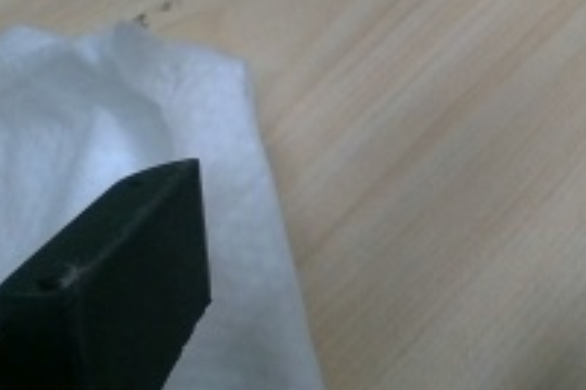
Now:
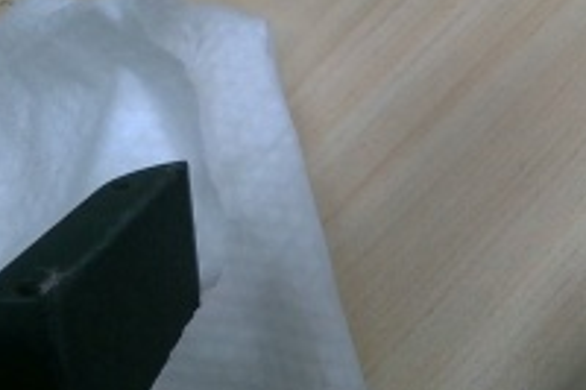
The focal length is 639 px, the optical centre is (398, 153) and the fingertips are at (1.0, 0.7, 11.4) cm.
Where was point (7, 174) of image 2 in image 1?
out of view
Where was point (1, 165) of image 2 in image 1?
out of view
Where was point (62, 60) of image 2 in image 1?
[40, 98]
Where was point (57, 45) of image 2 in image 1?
[34, 84]
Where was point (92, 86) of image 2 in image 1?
[68, 124]
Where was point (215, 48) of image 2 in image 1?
[192, 89]
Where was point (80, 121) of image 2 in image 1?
[56, 159]
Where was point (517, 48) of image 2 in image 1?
[494, 88]
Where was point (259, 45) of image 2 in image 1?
[236, 86]
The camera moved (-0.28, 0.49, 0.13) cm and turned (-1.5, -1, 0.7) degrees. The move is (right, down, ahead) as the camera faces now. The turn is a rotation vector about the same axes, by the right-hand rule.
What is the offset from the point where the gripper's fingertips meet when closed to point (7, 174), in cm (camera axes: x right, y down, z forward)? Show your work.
Match in image 1: out of view, so can't triangulate
Depth by eye ≈ 13.0 cm
Right of the camera = (x - centre x) · depth / focal length = (7 - 398) · 13.0 / 639 = -8.0 cm
Down from the camera = (y - centre y) · depth / focal length = (174 - 153) · 13.0 / 639 = 0.4 cm
From the fingertips = (right, down, depth) - fingertips = (-8.0, 0.4, 13.0) - (1.0, 0.7, 11.4) = (-9.0, -0.3, 1.6) cm
Between the fingers? no
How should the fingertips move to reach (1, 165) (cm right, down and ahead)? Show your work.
Match in image 1: out of view, so can't triangulate
Depth by eye ≈ 13.1 cm
Right of the camera = (x - centre x) · depth / focal length = (1 - 398) · 13.1 / 639 = -8.1 cm
Down from the camera = (y - centre y) · depth / focal length = (165 - 153) · 13.1 / 639 = 0.2 cm
From the fingertips = (right, down, depth) - fingertips = (-8.1, 0.2, 13.1) - (1.0, 0.7, 11.4) = (-9.1, -0.5, 1.7) cm
Between the fingers? no
